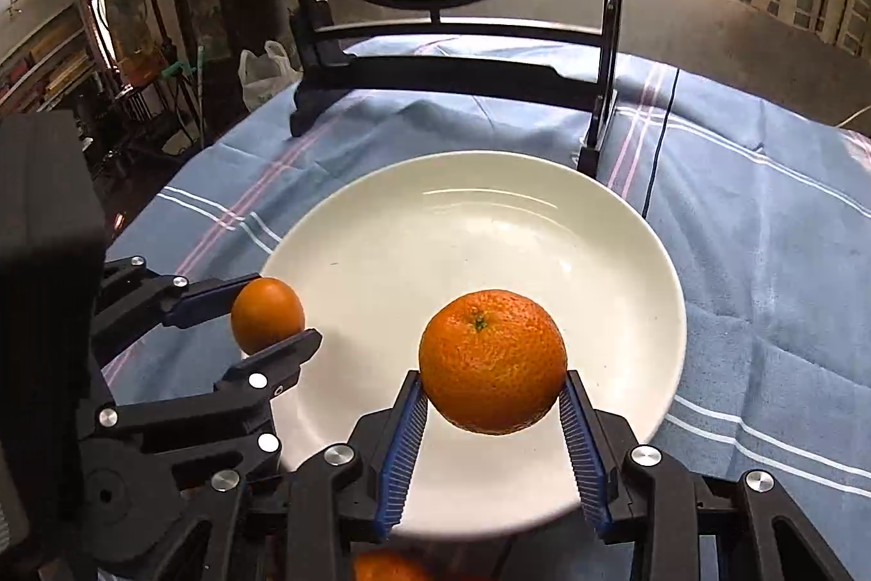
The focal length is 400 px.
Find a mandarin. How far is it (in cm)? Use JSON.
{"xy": [493, 352], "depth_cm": 10.1}
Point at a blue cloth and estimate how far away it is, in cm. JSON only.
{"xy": [823, 370], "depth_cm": 19.5}
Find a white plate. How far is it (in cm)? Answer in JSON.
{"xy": [419, 234], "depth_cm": 27.6}
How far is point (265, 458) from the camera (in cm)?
9.7
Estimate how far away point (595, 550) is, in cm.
15.1
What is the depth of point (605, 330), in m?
0.22
